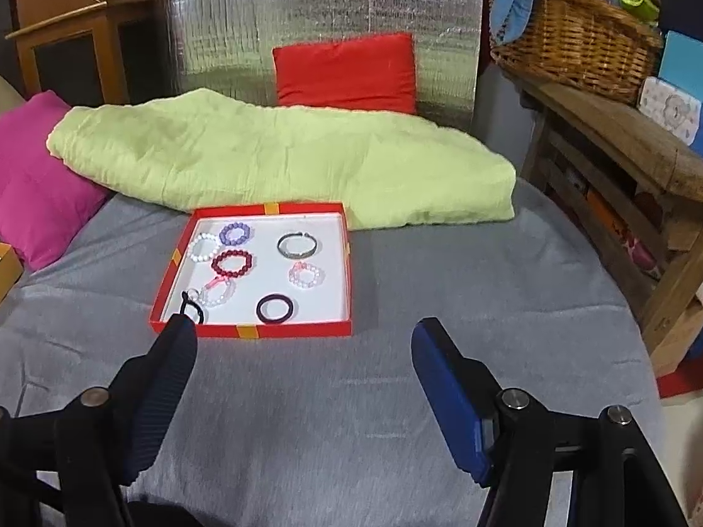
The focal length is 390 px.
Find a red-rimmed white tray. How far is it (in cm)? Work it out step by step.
Location: (345, 253)
Edges: (165, 273), (350, 268)
Size in the image = √((350 − 165)² + (273 − 268)²) = 185 px
Real size ≈ 27.8 cm
Depth = focal length × real size / size in the image = 390 × 27.8 / 185 = 58.6 cm
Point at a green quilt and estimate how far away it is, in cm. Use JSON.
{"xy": [282, 159], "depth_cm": 69.0}
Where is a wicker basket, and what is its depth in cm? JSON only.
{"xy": [572, 39], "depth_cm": 57.0}
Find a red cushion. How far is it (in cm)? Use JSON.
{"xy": [345, 71], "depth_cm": 103.7}
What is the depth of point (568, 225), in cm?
63.7
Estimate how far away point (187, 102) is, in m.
0.910
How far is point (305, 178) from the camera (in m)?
0.675
